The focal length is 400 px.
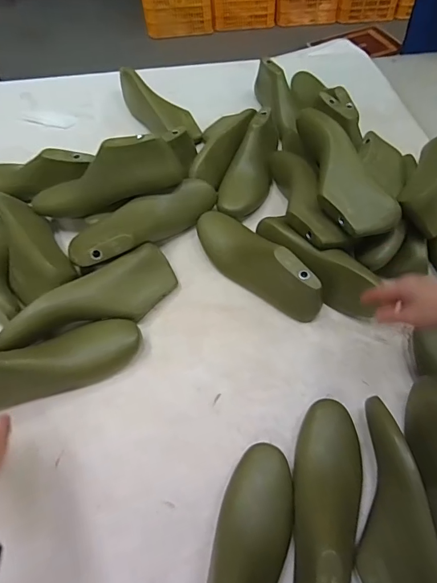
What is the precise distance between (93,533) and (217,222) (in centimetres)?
45.4

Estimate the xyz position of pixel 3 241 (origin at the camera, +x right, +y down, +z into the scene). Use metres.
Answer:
(-0.337, -0.083, 0.695)

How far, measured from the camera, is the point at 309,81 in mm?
894

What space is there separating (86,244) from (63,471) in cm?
30.8

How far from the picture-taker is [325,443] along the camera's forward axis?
48.8cm

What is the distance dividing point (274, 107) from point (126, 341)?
1.908 ft

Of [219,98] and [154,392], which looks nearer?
[154,392]

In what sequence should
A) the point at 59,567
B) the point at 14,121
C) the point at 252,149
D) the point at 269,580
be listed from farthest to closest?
the point at 14,121 > the point at 252,149 > the point at 59,567 > the point at 269,580

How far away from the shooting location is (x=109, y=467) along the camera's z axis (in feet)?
1.782

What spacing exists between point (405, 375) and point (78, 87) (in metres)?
0.918

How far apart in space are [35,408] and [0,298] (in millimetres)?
158

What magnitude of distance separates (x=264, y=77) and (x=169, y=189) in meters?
0.392

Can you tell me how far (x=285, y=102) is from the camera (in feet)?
2.694

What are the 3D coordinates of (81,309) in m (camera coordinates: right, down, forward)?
(-0.181, 0.023, 0.581)

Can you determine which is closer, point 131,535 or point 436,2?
point 131,535

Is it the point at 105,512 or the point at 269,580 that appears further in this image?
the point at 105,512

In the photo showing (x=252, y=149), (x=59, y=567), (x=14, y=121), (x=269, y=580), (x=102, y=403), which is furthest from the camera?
(x=14, y=121)

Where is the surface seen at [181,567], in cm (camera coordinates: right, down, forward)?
(-3.7, 31.2, 47.8)

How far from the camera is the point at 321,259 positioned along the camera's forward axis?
0.597 metres

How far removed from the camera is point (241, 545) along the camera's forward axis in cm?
43.4

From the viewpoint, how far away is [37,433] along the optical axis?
1.862ft

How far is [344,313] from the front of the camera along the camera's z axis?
615mm

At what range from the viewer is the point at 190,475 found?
52.9 cm
